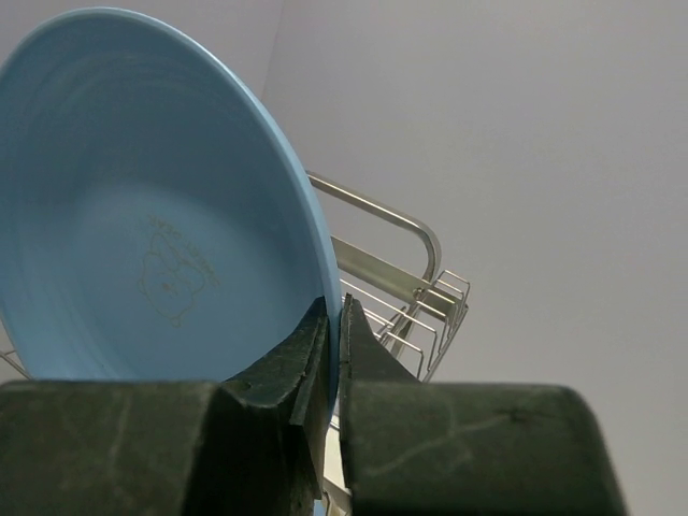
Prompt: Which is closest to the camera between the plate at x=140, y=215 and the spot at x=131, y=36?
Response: Looks like the spot at x=131, y=36.

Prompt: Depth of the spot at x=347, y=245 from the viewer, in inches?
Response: It's about 17.0in away.

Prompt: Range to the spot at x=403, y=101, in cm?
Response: I'd say 55.8cm.

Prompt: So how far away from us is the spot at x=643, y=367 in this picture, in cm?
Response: It's about 53.0cm away.

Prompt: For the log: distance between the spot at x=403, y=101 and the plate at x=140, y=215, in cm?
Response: It comes to 45.4cm.

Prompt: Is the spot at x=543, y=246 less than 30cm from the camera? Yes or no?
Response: no

